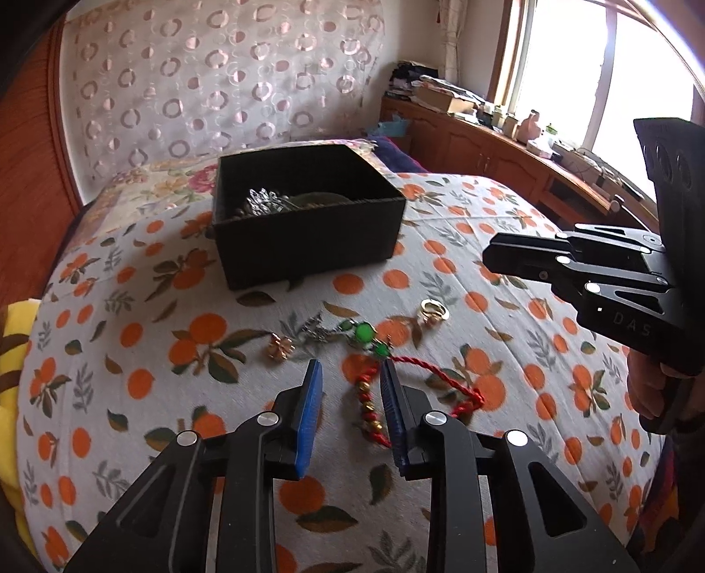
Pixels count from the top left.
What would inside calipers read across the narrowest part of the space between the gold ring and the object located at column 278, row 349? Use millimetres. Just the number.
86
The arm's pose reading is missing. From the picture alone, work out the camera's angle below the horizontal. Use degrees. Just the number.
46
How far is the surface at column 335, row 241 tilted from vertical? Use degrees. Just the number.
2
